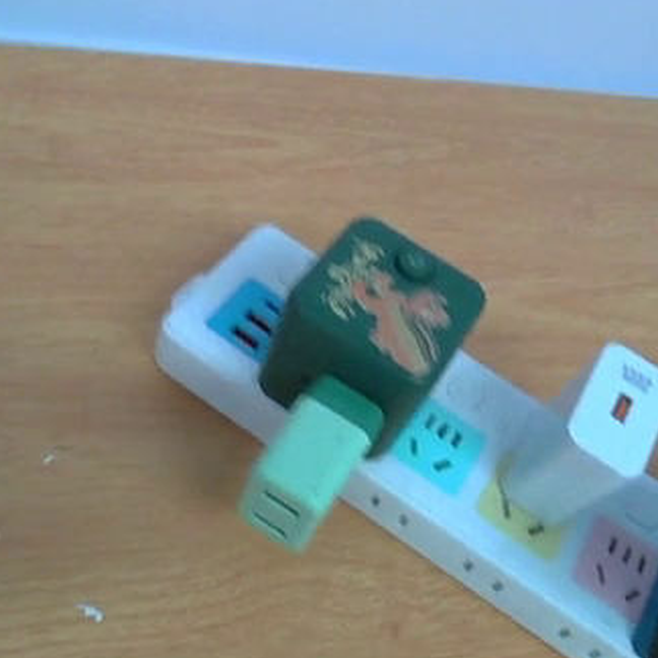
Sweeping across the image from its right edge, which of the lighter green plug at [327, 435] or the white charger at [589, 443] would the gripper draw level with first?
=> the white charger
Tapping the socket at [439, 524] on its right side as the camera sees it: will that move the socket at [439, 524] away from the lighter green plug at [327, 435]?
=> no
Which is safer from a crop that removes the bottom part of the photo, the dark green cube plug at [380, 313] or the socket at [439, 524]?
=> the dark green cube plug
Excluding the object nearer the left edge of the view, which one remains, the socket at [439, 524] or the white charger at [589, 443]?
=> the white charger
